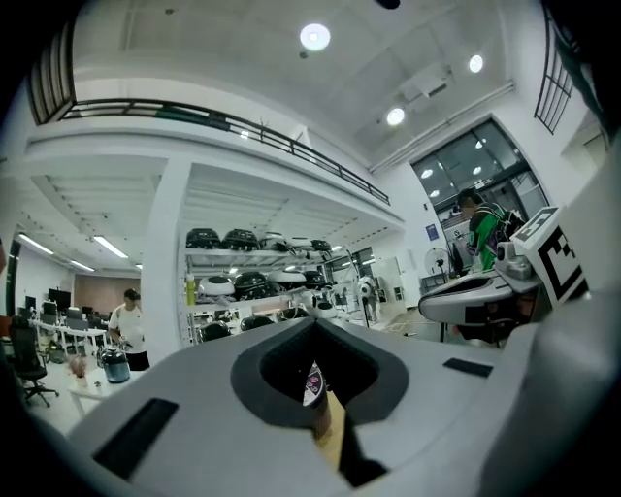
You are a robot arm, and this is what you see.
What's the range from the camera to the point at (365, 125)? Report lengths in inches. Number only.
150.5
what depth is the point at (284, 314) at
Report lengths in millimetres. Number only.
1434
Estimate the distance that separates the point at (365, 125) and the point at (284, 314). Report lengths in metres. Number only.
5.560
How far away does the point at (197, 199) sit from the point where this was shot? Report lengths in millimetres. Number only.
1750
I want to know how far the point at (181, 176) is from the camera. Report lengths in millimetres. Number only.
891
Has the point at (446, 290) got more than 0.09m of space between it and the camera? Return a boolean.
true
